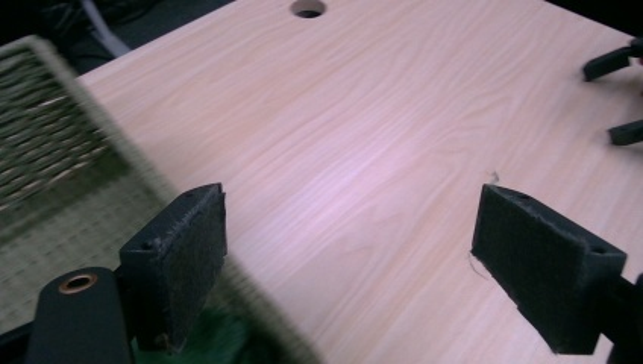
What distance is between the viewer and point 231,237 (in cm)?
26.9

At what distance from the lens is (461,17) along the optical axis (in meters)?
0.43

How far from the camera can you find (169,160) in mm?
309

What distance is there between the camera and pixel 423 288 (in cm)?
24.9

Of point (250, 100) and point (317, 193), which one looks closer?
point (317, 193)

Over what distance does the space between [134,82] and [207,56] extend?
0.281ft

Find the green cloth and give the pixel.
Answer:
[220, 343]

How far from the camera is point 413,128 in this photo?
1.090 feet

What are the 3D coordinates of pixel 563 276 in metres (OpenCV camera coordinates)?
(0.050, 0.020, 0.068)

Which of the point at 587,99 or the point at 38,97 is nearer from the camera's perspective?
the point at 38,97

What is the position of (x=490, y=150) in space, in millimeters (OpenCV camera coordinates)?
(164, -31, 319)

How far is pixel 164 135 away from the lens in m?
0.32

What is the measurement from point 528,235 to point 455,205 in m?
0.22

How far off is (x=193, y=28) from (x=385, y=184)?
321mm

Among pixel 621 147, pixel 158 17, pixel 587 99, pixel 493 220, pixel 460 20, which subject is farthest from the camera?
pixel 158 17

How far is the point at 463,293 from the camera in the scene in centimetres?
24.8

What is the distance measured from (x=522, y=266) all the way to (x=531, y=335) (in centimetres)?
20.3

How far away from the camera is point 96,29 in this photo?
1.38m
